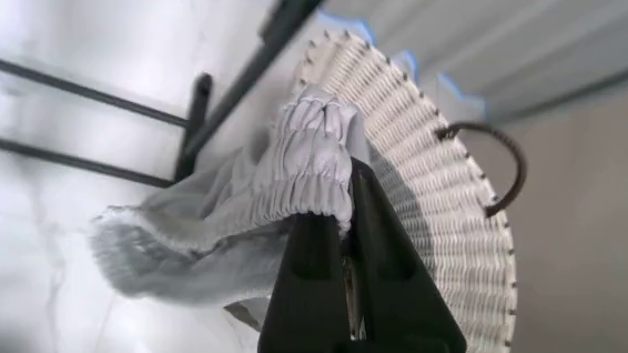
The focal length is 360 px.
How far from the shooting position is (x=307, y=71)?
0.43 meters

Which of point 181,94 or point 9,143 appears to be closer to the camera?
point 9,143

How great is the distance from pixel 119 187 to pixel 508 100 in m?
1.30

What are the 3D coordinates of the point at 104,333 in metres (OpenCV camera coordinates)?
(-0.370, 0.278, 0.619)

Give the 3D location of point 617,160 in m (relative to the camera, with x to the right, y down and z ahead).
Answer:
(0.769, -0.041, 0.916)

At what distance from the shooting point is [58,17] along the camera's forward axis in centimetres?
70.1

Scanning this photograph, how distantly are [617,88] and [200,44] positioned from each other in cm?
111.7

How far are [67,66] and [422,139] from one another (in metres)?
0.68

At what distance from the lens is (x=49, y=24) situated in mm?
689

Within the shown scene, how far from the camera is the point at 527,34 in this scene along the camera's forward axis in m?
1.04

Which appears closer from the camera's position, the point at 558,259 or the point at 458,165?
the point at 458,165

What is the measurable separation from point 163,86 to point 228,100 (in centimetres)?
34.7

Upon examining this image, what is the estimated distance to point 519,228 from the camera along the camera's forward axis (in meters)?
1.07

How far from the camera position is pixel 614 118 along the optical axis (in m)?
0.95

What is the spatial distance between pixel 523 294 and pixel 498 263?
24.02 inches

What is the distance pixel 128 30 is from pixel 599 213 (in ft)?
3.96

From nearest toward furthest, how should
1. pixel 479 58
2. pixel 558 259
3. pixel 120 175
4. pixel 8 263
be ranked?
pixel 8 263, pixel 120 175, pixel 558 259, pixel 479 58

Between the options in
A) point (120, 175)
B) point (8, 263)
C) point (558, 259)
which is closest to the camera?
point (8, 263)

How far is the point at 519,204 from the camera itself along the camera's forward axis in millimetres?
1087

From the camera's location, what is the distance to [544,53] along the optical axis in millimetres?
1107

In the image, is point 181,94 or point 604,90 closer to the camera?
point 181,94

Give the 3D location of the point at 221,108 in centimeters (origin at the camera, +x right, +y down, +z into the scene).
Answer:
(-13.9, -10.2, 53.2)

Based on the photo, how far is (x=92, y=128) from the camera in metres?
0.68
